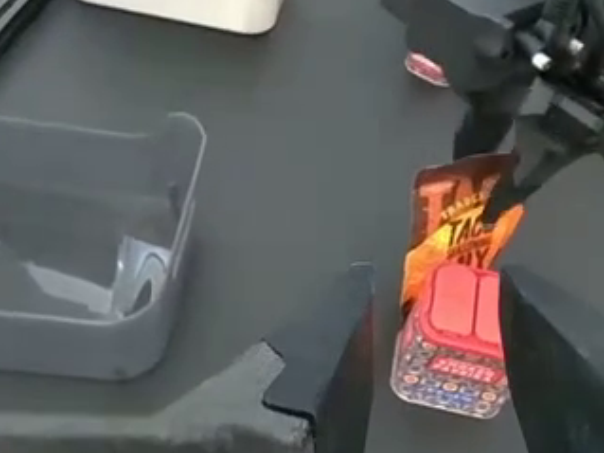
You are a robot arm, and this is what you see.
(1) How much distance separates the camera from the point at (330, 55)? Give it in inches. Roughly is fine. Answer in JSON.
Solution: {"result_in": 21}
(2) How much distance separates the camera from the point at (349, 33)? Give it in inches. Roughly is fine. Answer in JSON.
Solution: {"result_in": 22}
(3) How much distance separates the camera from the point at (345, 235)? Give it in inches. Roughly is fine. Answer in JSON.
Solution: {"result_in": 17}
